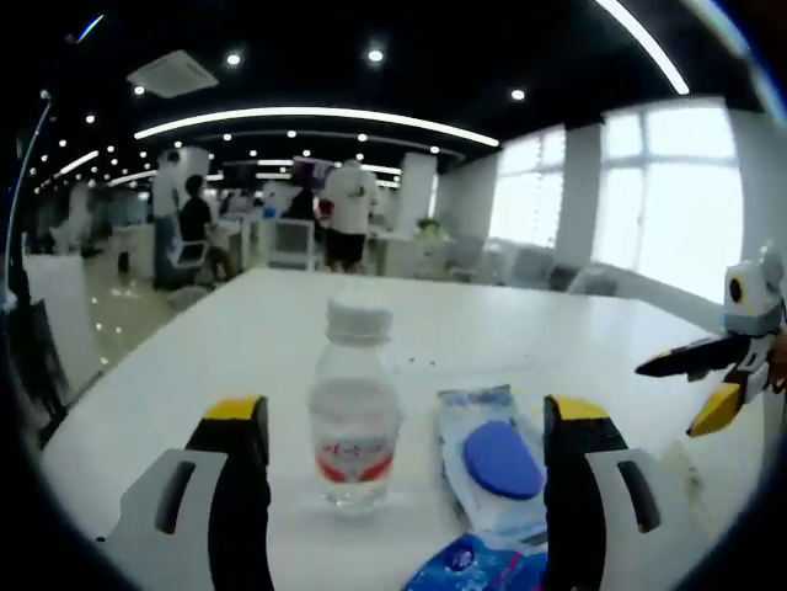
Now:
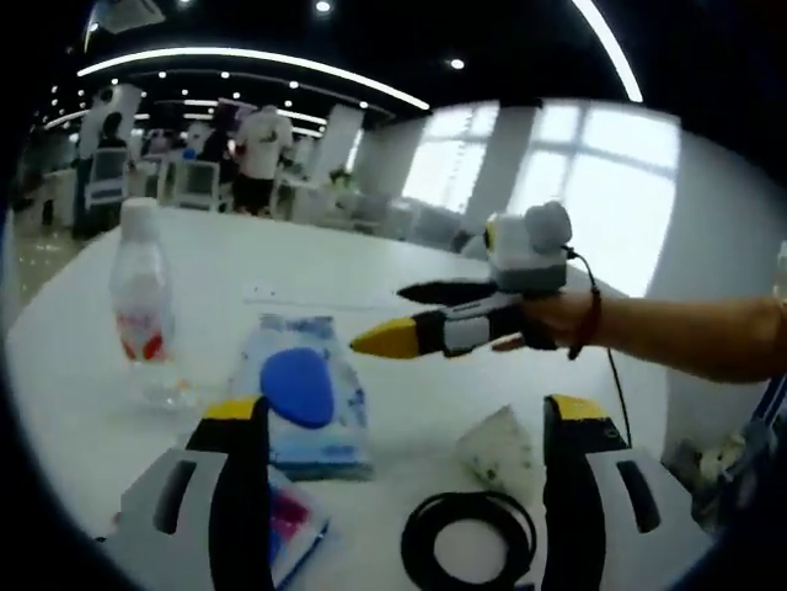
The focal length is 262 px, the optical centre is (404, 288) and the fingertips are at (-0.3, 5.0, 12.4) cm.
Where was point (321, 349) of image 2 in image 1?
[507, 418]
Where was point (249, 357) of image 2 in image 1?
[445, 440]
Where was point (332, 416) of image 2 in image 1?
[542, 485]
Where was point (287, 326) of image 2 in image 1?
[469, 400]
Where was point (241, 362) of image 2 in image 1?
[440, 448]
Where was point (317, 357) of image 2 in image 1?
[509, 428]
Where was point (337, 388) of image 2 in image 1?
[535, 455]
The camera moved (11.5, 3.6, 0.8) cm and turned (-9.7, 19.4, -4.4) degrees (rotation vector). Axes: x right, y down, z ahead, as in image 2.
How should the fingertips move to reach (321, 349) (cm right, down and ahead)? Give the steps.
Match in image 1: (507, 418)
Lens distortion: too large to triangulate
Depth ≈ 30.1 cm
Right of the camera ≈ -10.1 cm
Down from the camera ≈ 7.4 cm
From the fingertips = (right, down, depth) - fingertips = (-10.1, 7.4, 30.1) - (-0.3, 5.0, 12.4) = (-9.8, 2.4, 17.7) cm
Is that point where the fingertips would close? no
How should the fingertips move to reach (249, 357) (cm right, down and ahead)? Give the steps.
Match in image 1: (445, 440)
Lens distortion: too large to triangulate
Depth ≈ 23.8 cm
Right of the camera ≈ -16.7 cm
Down from the camera ≈ 7.4 cm
From the fingertips = (right, down, depth) - fingertips = (-16.7, 7.4, 23.8) - (-0.3, 5.0, 12.4) = (-16.4, 2.4, 11.4) cm
Is that point where the fingertips would close? no
